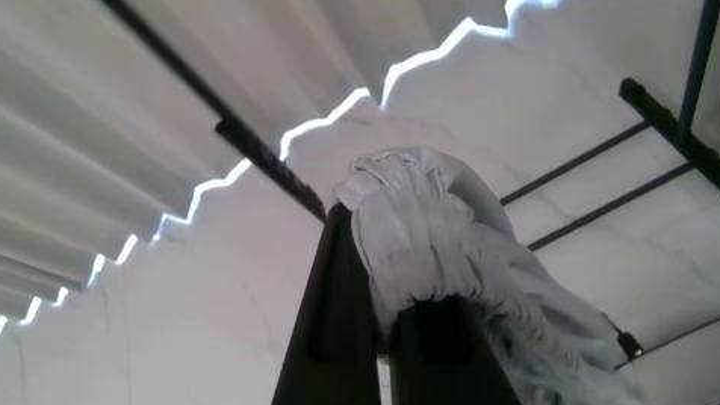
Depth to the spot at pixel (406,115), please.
Approximately 1.501 meters.
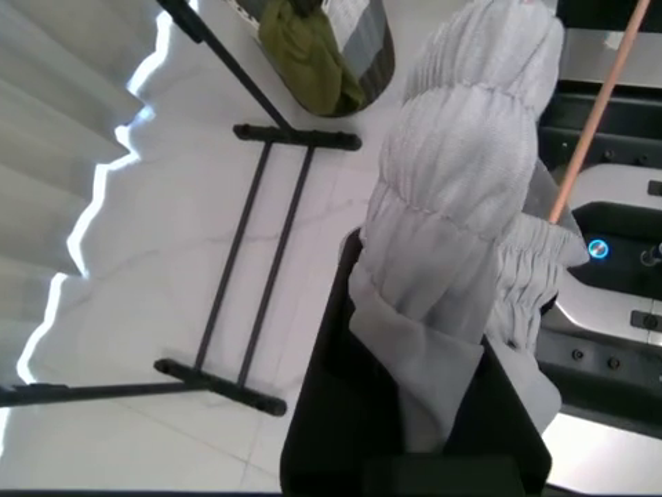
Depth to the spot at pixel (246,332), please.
Approximately 1.193 meters.
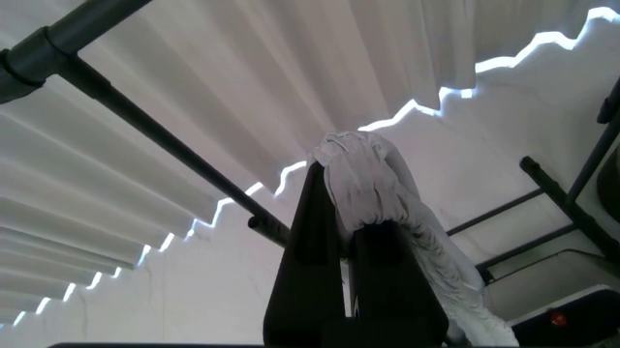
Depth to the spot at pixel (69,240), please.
Approximately 1.373 meters.
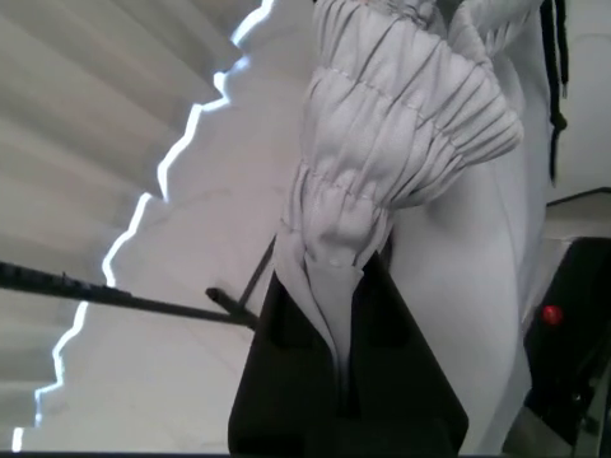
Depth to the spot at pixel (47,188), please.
Approximately 1.188 meters.
